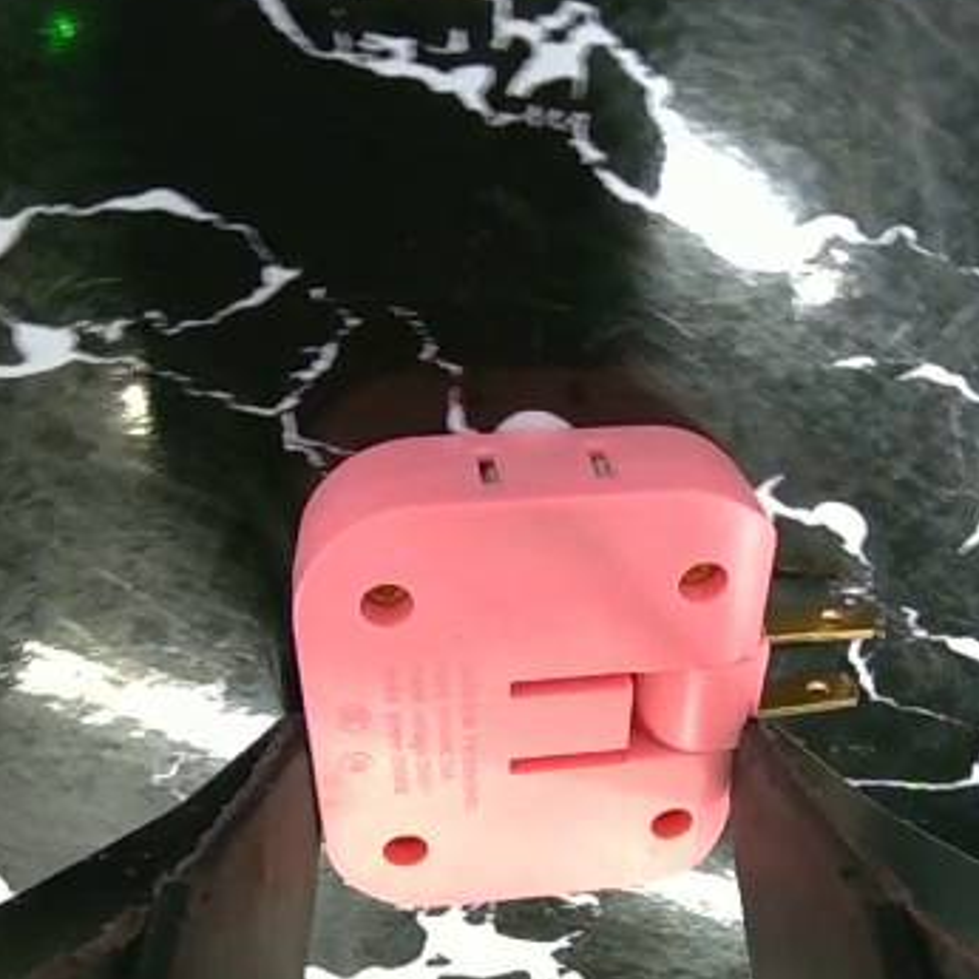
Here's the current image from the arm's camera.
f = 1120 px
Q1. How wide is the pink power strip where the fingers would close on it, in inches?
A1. around 2.2 inches

